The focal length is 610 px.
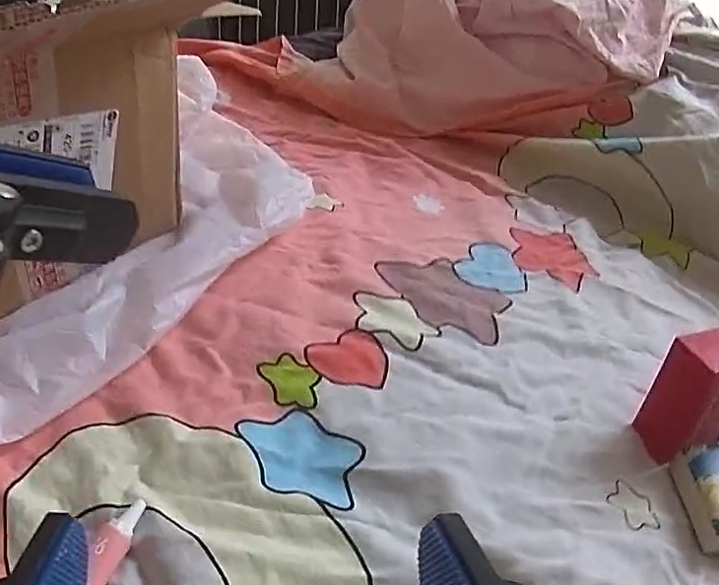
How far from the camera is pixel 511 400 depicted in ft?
1.09

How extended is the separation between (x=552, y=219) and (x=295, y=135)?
0.26m

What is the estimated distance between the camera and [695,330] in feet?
1.41

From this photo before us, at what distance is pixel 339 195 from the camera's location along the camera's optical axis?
49.0 centimetres

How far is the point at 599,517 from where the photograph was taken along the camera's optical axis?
10.77 inches

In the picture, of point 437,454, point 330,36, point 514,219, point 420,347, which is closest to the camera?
point 437,454

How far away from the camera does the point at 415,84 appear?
1.977 ft

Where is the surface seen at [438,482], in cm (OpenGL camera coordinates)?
(4.0, -8.9, -27.7)

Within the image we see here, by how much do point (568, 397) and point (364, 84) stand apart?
399 mm

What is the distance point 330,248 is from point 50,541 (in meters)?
0.34

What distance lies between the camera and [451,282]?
419 millimetres

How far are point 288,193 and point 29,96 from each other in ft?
0.63

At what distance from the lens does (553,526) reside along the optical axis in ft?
0.87

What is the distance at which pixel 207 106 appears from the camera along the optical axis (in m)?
0.53

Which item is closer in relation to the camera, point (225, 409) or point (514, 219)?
point (225, 409)

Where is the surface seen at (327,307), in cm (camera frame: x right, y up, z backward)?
(-2.0, -0.9, -37.4)

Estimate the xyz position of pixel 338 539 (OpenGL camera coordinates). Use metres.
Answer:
(-0.007, -0.106, -0.247)

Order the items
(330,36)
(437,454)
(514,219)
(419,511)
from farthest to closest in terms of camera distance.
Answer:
(330,36) > (514,219) > (437,454) > (419,511)

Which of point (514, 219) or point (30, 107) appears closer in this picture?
point (30, 107)

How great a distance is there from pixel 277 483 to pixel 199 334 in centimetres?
11.0

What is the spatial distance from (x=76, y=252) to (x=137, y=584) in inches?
6.07

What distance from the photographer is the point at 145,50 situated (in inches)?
12.66

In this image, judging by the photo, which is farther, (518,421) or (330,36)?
(330,36)
